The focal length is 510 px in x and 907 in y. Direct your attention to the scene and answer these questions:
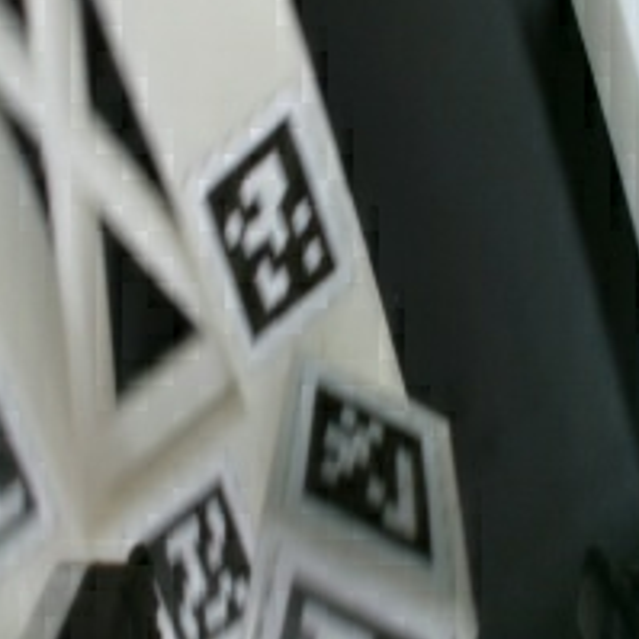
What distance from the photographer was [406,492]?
0.269 feet

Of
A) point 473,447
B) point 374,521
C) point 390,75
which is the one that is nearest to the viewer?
point 374,521

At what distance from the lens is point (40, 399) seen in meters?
0.110

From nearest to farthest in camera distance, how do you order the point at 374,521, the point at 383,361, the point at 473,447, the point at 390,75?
the point at 374,521 < the point at 383,361 < the point at 390,75 < the point at 473,447

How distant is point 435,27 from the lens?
0.190m

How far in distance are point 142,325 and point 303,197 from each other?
0.405ft

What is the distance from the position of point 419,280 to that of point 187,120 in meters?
0.126

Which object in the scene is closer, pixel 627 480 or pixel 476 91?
pixel 476 91

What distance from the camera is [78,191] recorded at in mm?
111

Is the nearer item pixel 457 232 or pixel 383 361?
pixel 383 361

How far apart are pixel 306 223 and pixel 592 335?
0.159 metres

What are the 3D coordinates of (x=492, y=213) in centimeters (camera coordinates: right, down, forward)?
(6.9, -2.4, 20.0)

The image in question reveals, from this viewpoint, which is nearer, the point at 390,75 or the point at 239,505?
the point at 239,505

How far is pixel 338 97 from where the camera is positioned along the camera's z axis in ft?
0.635

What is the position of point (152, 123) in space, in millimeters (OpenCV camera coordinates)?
(-32, -21, 98)

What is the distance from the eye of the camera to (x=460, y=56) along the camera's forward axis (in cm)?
19.2

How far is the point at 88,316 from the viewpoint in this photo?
4.54 inches

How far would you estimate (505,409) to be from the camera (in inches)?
8.37

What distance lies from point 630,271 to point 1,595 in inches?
8.70

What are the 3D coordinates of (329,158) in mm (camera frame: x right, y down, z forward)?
(2, -18, 99)

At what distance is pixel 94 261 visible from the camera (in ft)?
0.387

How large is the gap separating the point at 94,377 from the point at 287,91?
0.190 feet

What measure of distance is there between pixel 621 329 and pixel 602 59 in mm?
65
